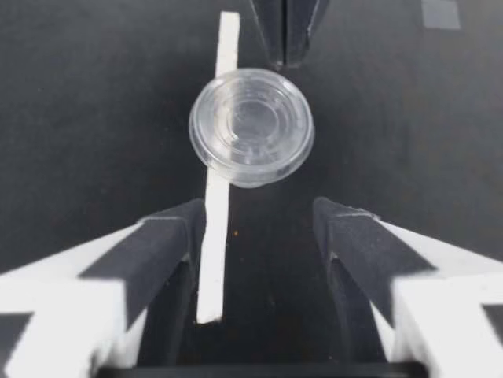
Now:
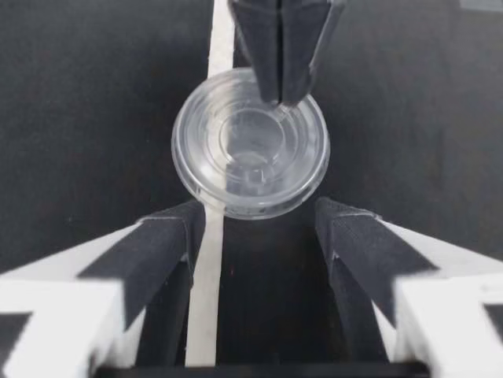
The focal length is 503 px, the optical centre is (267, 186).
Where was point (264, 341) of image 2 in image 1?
[260, 289]
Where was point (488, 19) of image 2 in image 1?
[448, 33]
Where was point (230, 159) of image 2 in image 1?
[234, 141]
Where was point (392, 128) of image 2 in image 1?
[366, 122]
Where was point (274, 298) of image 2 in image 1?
[269, 256]
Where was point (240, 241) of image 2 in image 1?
[241, 211]
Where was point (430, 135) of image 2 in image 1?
[397, 127]
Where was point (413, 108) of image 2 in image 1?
[383, 106]
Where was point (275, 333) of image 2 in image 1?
[269, 283]
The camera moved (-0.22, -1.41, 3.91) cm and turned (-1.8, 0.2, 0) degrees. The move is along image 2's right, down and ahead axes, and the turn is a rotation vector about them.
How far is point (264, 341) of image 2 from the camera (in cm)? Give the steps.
In image 1: (260, 289)
Lens distortion: small
With the camera's turn undone = (260, 289) rotated by (1.8, -0.2, 0) degrees = (258, 273)
Shift in y = 273 - 341 = -68 px
Pixels from centre = 273 - 186 = 87 px
Depth = (focal length · move down - pixels from centre · move ahead) / shift = (503 · (-1.41) - 87 · 3.91) / (-68) = (-709.23 - 340.17) / (-68) = -1049.4 / (-68) = 15.4 cm
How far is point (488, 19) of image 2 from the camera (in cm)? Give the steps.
In image 1: (448, 33)
Lens distortion: small
With the camera's turn undone = (448, 33) rotated by (1.8, -0.2, 0) degrees = (448, 16)
Shift in x = 448 - 488 = -40 px
Pixels from centre = 448 - 267 = 181 px
Depth = (focal length · move right - pixels from centre · move ahead) / shift = (503 · (-0.22) - 181 · 3.91) / (-40) = (-110.66 - 707.71) / (-40) = -818.37 / (-40) = 20.5 cm
